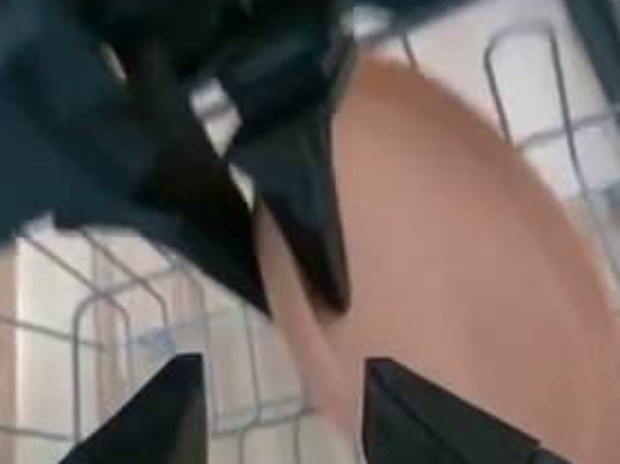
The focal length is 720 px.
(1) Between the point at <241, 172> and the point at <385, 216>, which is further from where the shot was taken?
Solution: the point at <385, 216>
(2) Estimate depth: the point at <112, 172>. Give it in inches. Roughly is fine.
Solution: about 5 inches
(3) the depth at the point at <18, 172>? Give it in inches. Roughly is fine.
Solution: about 5 inches
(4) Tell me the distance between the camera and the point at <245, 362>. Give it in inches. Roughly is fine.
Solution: about 17 inches
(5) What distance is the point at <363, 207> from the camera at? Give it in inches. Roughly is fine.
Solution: about 10 inches
